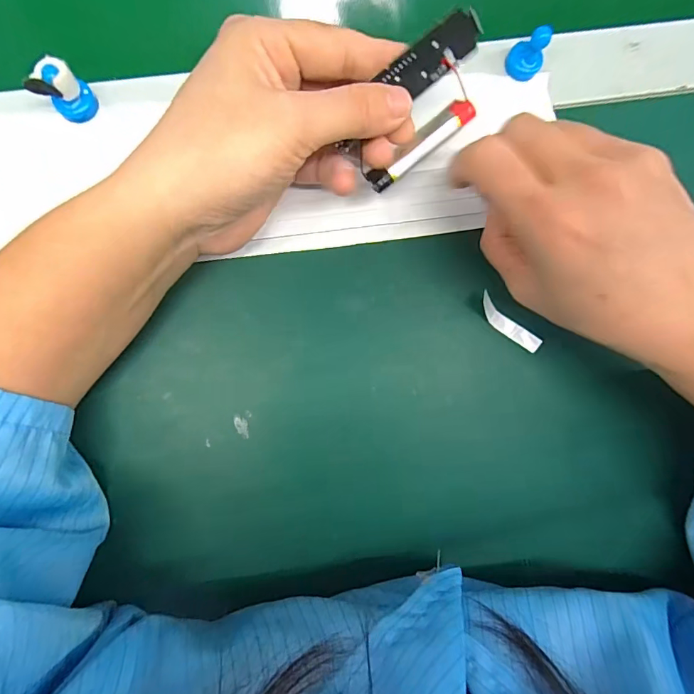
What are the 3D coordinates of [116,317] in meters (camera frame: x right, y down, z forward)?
(-0.092, -0.012, 0.171)

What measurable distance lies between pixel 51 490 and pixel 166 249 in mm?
108

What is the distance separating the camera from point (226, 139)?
0.474 feet

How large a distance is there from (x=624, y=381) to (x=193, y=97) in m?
0.24

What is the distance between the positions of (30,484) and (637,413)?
0.943ft

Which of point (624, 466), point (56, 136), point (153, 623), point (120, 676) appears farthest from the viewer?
point (624, 466)

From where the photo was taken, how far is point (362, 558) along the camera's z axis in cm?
24.5

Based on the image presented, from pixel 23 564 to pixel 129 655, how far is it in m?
0.05

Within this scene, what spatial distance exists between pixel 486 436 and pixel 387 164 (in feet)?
0.53

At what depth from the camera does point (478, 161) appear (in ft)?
0.56

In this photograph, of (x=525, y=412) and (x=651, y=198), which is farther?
(x=525, y=412)

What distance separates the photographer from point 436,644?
0.523 ft

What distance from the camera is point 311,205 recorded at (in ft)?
0.71

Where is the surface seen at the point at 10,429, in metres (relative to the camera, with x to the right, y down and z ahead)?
(-0.124, 0.030, 0.157)

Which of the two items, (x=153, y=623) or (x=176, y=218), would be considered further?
(x=153, y=623)

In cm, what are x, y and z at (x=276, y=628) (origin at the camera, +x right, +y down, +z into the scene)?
(-3.0, 11.8, 17.8)

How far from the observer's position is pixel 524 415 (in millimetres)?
243

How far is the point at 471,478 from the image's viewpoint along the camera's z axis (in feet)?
0.83

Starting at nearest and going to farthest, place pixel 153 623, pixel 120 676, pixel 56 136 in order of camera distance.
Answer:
pixel 120 676 → pixel 153 623 → pixel 56 136

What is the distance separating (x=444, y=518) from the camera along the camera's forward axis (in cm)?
25.2

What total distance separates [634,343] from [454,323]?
8.6cm

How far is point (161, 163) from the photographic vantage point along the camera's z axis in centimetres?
14.9
